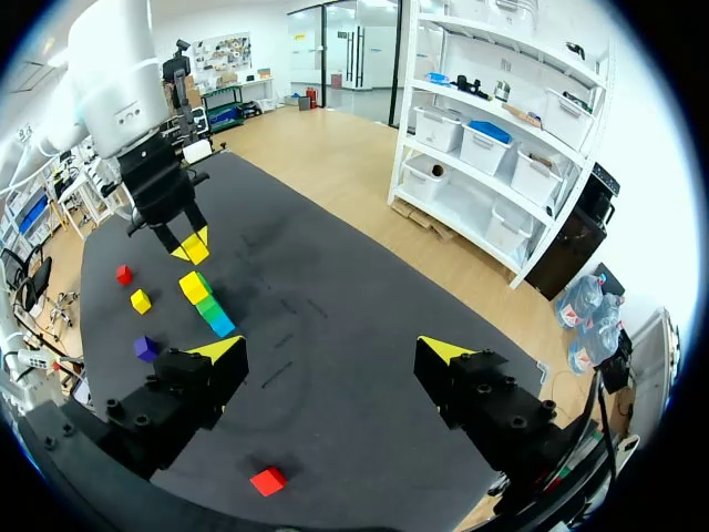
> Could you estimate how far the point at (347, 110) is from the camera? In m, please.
3.26
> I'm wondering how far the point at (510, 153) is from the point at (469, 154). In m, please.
0.37
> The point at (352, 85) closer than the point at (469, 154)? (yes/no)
no
